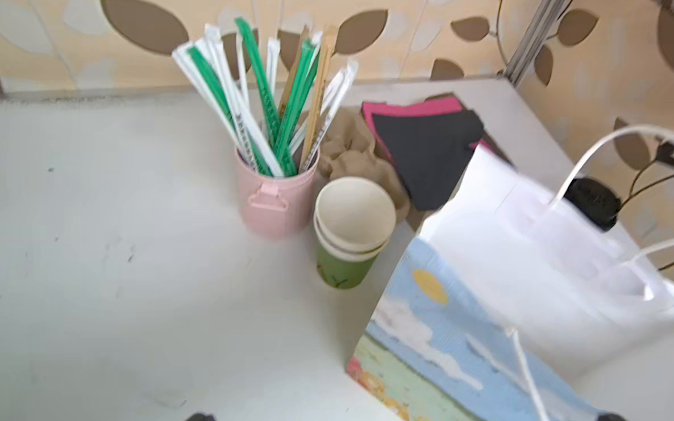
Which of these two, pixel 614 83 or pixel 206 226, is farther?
pixel 614 83

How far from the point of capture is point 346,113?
61.1 cm

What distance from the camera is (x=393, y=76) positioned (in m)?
0.816

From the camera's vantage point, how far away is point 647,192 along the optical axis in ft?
2.145

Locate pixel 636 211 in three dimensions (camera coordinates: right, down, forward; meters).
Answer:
(0.613, 0.000, 0.679)

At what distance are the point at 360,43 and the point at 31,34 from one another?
0.469 m

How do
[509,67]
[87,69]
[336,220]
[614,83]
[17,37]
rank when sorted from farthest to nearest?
1. [509,67]
2. [614,83]
3. [87,69]
4. [17,37]
5. [336,220]

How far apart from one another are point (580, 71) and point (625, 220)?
31.8 centimetres

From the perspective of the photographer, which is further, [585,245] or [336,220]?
[336,220]

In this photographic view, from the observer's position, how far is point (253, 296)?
0.483m

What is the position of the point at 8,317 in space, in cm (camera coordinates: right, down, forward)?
(-31.8, 10.0, 44.4)

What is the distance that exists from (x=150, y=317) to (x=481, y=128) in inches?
21.08

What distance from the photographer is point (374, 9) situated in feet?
2.269

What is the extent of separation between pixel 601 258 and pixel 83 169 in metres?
0.605

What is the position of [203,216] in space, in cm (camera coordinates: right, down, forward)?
(-16.7, 0.8, 53.9)

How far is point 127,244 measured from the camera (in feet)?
1.652

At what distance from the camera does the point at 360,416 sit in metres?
0.415

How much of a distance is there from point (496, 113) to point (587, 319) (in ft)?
1.847

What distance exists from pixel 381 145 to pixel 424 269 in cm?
36.8

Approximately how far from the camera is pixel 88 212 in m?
0.522

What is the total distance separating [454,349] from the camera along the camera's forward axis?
10.71 inches

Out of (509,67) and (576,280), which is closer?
(576,280)

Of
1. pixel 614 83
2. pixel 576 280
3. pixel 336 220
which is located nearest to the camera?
pixel 576 280
